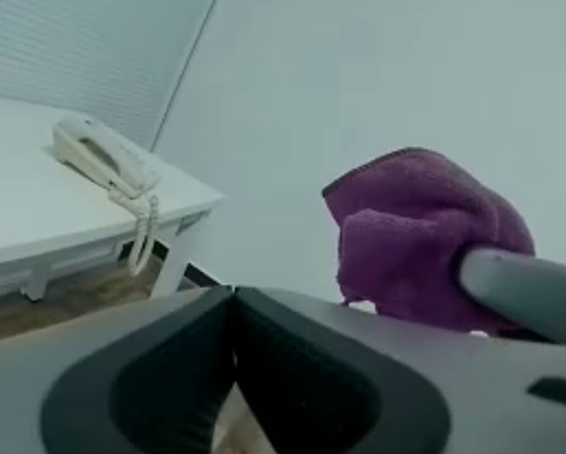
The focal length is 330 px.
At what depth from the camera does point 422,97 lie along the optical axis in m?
1.26

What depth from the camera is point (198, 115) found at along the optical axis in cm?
140.0

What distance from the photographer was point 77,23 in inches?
29.25

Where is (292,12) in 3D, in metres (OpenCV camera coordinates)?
(0.066, -0.923, 1.237)

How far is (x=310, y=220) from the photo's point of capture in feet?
4.75

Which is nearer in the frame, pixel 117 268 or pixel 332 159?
pixel 332 159

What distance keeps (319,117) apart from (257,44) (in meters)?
0.43

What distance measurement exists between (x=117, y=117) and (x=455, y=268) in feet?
4.26

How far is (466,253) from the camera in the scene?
14.7cm

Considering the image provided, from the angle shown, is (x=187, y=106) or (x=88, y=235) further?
(x=187, y=106)

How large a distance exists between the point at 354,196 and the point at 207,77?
1.39 metres

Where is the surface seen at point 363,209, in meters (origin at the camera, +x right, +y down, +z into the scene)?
(0.043, -0.009, 0.182)

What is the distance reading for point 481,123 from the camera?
1.26 meters

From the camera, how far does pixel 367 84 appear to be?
4.185 feet

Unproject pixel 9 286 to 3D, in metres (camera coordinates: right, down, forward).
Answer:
(-1.017, 0.293, 1.061)

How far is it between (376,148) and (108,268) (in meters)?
1.38

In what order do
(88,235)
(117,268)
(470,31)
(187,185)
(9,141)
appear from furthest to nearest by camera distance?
(117,268) > (470,31) > (187,185) > (9,141) > (88,235)

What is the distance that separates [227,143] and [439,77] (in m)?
0.96

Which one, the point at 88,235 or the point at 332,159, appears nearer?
the point at 88,235

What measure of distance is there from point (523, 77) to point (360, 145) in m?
0.78

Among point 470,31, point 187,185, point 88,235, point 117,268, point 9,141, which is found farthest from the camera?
point 117,268

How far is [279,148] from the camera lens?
1.39 metres

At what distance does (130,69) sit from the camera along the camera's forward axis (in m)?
1.05
